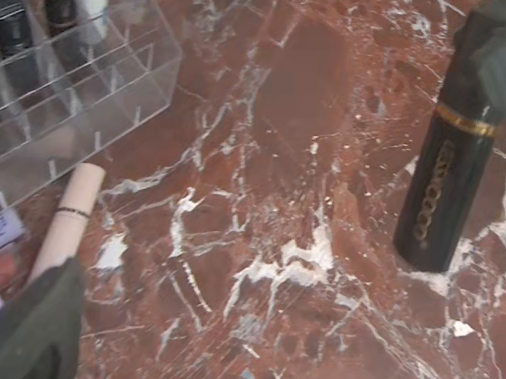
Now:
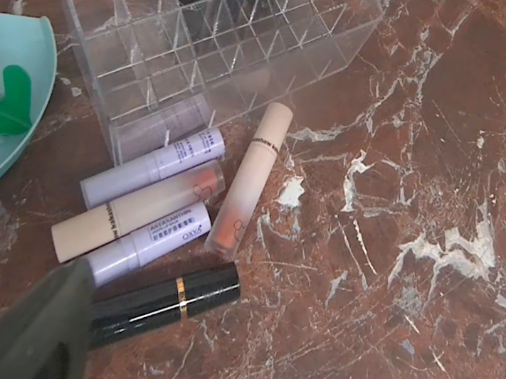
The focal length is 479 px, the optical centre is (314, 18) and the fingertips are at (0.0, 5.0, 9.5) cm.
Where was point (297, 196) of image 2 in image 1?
[119, 255]
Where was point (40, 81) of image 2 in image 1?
out of view
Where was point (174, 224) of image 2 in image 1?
out of view
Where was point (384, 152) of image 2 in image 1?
[214, 183]
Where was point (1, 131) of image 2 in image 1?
out of view
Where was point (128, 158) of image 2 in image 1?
out of view
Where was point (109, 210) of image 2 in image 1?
out of view
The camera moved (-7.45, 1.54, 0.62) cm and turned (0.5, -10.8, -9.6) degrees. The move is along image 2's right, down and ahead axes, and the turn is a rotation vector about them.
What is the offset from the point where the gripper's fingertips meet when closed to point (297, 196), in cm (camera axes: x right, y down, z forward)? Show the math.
Match in image 1: (119, 255)
Lens distortion: small
Corrected for the turn = (119, 255) rotated by (-0.5, 10.8, 9.6) degrees = (183, 219)
Parallax in x = 183 − 297 = -114 px
Pixels from centre = 183 − 314 = -131 px
Depth = (focal length × move right − pixels from centre × move ahead) / parallax = (479 × (-7.45) − (-131) × 0.62) / (-114) = (-3568.55 − (-81.22)) / (-114) = -3487.33 / (-114) = 30.6 cm
Right of the camera ≈ -1.1 cm
Down from the camera ≈ 10.7 cm
From the fingertips = (right, down, depth) − fingertips = (-1.1, 10.7, 30.6) − (0.0, 5.0, 9.5) = (-1.1, 5.7, 21.1) cm
Would closing now pinch that exact spot? no
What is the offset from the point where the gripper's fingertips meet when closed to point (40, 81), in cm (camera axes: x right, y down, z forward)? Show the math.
Match in image 1: out of view, so can't triangulate
Depth by eye ≈ 29.0 cm
Right of the camera ≈ -16.6 cm
Down from the camera ≈ 3.6 cm
From the fingertips = (right, down, depth) − fingertips = (-16.6, 3.6, 29.0) − (0.0, 5.0, 9.5) = (-16.6, -1.4, 19.5) cm
Would closing now pinch that exact spot? no
